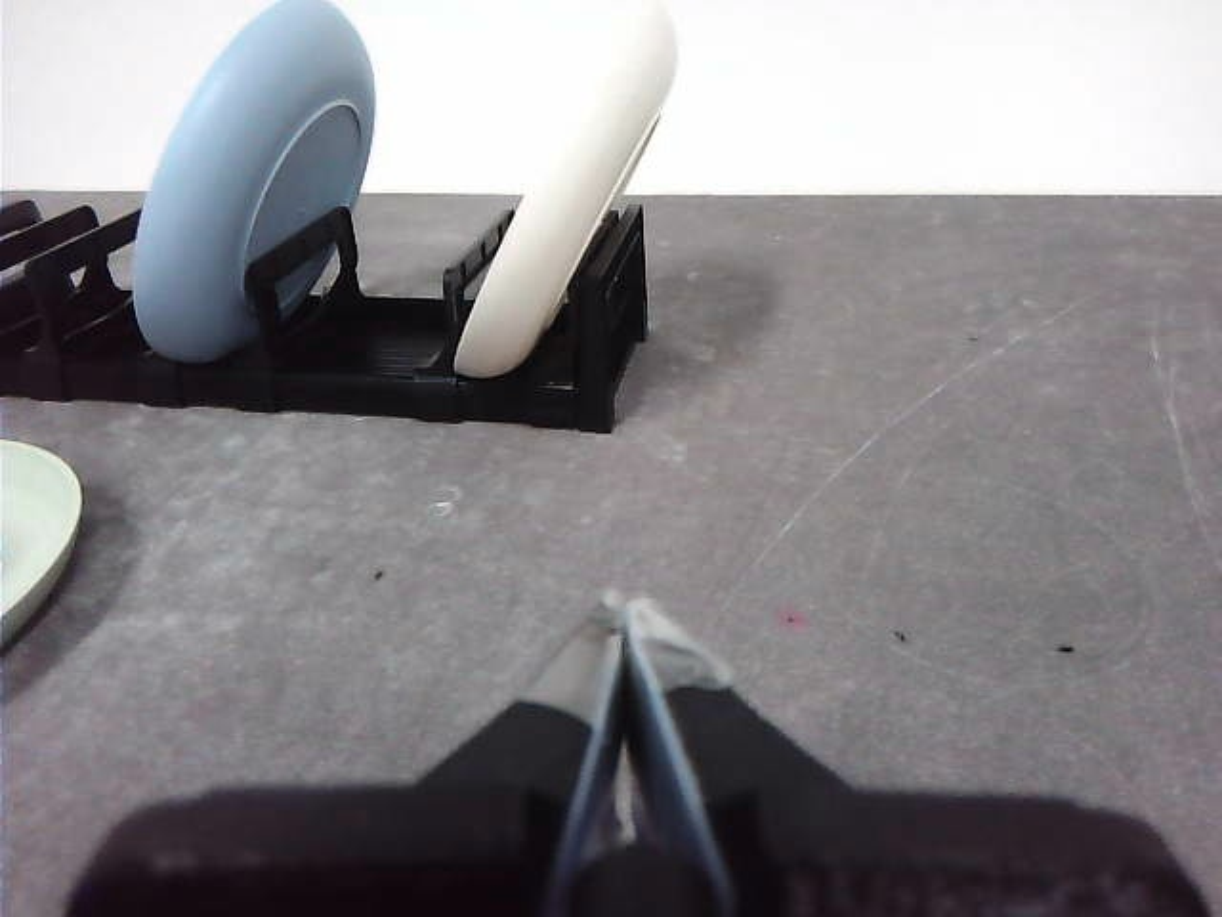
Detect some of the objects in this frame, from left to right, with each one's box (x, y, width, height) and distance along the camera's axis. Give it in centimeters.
- white plate: [0, 441, 82, 205], 36.0 cm
- black dish rack: [0, 201, 647, 231], 47.6 cm
- white plate: [134, 0, 240, 363], 38.5 cm
- white plate: [454, 0, 224, 378], 35.1 cm

